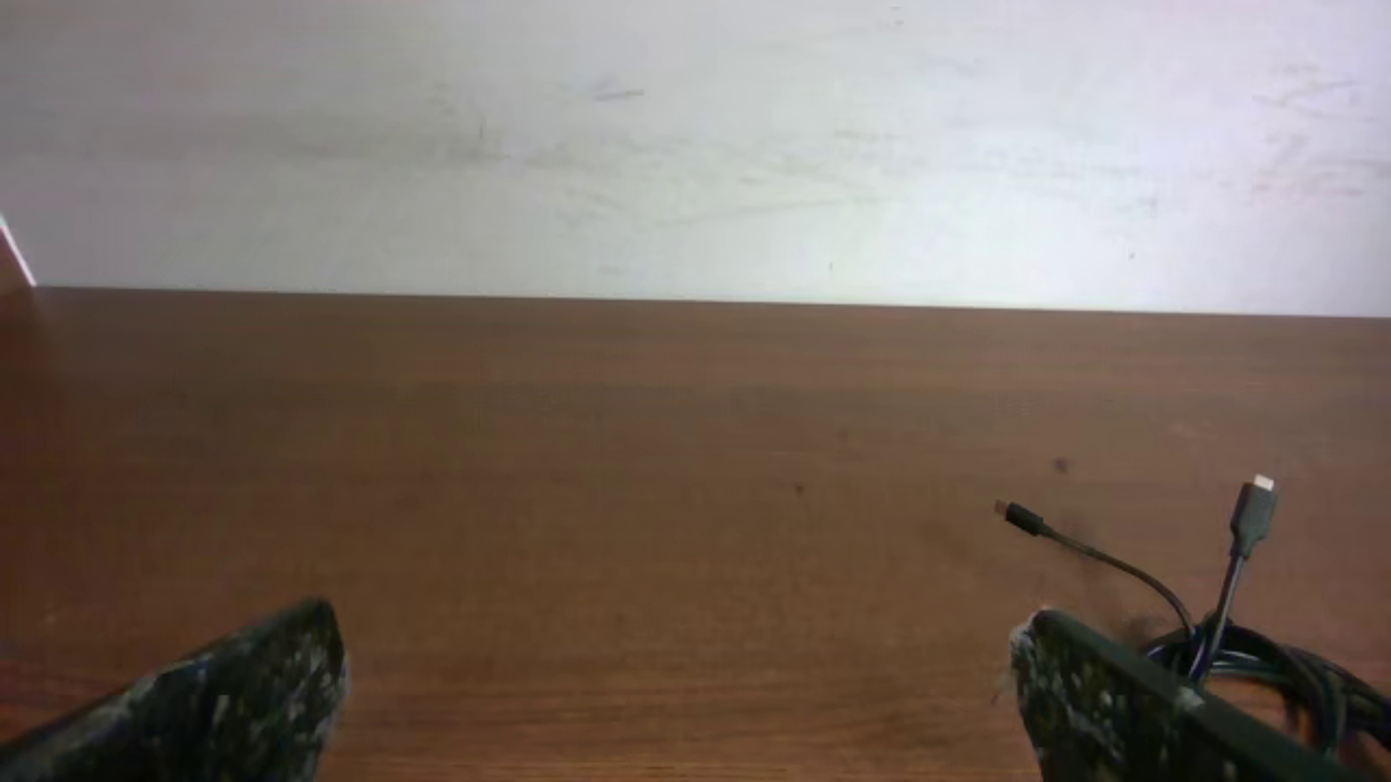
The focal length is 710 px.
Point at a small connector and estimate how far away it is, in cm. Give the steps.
Position in the image: (1252, 511)
Opposite edges: (1241, 555), (1263, 477)
Size in the image = √((1263 - 1241)² + (555 - 477)²) = 81 px
True size ≈ 3.6 cm
Distance = focal length · true size / size in the image = 710 · 3.6 / 81 = 31.6 cm
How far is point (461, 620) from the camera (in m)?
0.308
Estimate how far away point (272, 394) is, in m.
0.465
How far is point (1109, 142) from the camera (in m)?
0.568
